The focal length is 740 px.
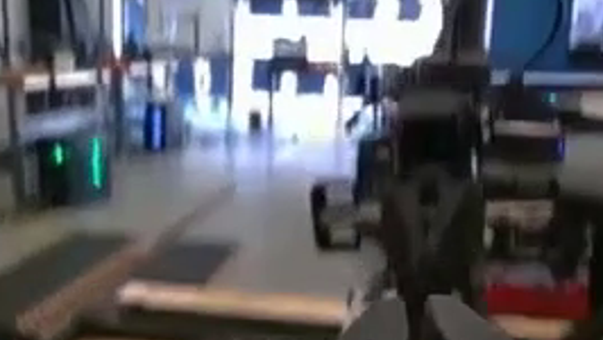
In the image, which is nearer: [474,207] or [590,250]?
[474,207]

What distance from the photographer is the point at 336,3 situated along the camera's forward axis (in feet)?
19.284

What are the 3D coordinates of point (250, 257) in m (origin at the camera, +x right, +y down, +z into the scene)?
(-0.270, 0.476, 3.992)

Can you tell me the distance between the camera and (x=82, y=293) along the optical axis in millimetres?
3381

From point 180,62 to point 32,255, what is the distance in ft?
8.274

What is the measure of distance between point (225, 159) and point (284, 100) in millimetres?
744

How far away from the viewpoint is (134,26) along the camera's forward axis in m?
6.054

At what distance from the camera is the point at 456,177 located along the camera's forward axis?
1.781 feet

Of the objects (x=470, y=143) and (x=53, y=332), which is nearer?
(x=470, y=143)

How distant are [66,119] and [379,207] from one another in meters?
5.115

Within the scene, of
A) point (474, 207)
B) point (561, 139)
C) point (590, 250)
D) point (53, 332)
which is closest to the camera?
point (474, 207)

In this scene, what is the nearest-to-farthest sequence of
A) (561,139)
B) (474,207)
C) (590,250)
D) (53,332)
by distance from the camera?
(474,207) < (53,332) < (590,250) < (561,139)

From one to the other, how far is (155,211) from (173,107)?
1396 mm

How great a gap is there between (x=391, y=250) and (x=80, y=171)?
4.786 metres

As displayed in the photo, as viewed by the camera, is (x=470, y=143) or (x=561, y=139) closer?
(x=470, y=143)

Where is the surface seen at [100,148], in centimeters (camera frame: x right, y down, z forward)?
(-138.2, -14.4, 520.3)

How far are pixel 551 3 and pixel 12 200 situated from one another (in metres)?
4.412

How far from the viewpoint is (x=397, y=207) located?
0.533 metres

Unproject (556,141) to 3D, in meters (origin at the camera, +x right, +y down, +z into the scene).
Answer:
(0.425, -0.047, 1.199)

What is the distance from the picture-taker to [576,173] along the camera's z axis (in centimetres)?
112.4

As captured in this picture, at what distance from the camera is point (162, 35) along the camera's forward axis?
237.66 inches

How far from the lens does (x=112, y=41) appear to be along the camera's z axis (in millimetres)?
6015

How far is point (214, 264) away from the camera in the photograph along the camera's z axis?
3.888m
